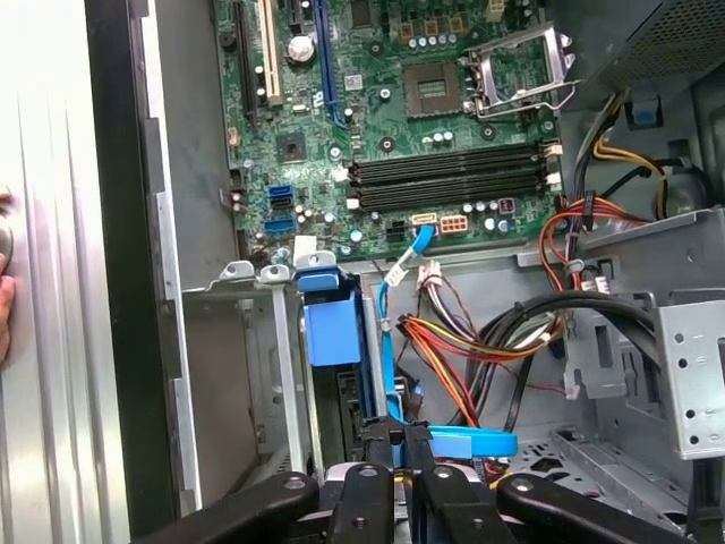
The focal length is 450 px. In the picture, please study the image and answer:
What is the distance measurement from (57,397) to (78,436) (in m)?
0.04

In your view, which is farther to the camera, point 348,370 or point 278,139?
point 278,139

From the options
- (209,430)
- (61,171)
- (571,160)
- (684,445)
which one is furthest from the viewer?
(61,171)

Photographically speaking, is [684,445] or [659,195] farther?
[659,195]

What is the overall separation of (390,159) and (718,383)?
0.774ft

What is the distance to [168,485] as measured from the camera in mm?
174

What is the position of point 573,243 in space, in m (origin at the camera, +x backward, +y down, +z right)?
(-0.310, -0.024, 0.147)

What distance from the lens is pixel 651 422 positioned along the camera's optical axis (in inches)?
10.06

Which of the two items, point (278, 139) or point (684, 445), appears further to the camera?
point (278, 139)

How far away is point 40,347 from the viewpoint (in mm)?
361

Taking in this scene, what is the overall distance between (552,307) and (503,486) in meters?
0.19

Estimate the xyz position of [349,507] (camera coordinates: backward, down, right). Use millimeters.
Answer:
(-95, 49, -3)

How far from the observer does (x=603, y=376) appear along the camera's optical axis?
0.28 metres

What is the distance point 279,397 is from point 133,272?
193 millimetres

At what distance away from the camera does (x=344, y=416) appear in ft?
0.63

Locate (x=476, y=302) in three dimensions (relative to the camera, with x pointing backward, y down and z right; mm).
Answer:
(-338, 18, 86)

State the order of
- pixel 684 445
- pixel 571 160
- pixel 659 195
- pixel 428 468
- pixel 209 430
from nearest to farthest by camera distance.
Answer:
1. pixel 428 468
2. pixel 684 445
3. pixel 209 430
4. pixel 659 195
5. pixel 571 160

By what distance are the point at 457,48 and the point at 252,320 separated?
0.26 meters

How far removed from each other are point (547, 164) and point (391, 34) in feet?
0.51

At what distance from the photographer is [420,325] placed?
0.942 ft

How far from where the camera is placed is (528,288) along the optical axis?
338mm

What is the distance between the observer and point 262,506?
0.10 m

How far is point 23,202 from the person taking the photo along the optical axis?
367mm
